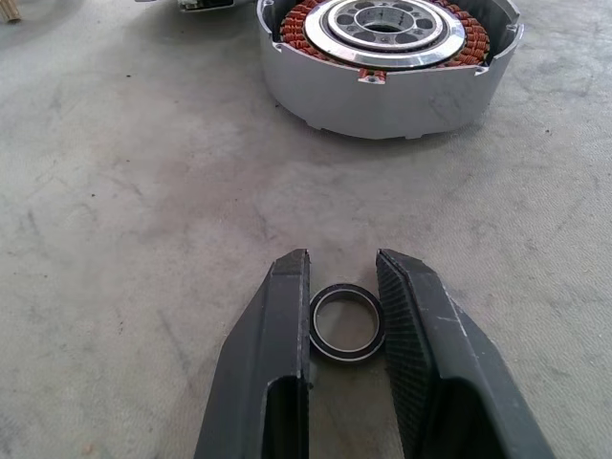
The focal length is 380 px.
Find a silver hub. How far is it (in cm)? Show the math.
Position in the image: (377, 33)
Edges: (306, 34), (465, 34)
Span in the image = 465 - 306 = 159 px
Physical span ≈ 5.9 cm
Depth = focal length × physical span / span in the image = 380 × 5.9 / 159 = 14.1 cm
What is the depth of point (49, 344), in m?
0.094
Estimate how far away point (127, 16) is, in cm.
19.3
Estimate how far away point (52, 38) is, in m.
0.180
